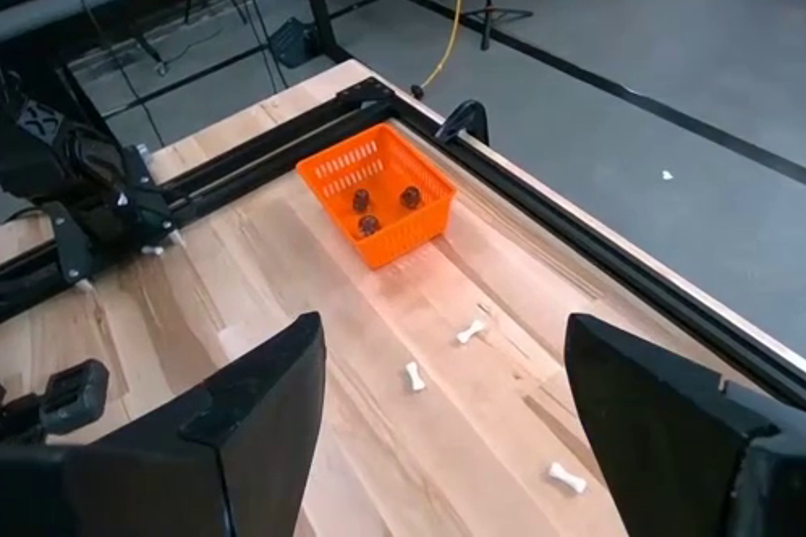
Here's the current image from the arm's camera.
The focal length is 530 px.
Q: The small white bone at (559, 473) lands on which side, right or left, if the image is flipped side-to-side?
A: Left
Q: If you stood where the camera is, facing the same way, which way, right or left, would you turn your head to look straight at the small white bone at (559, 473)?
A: Right
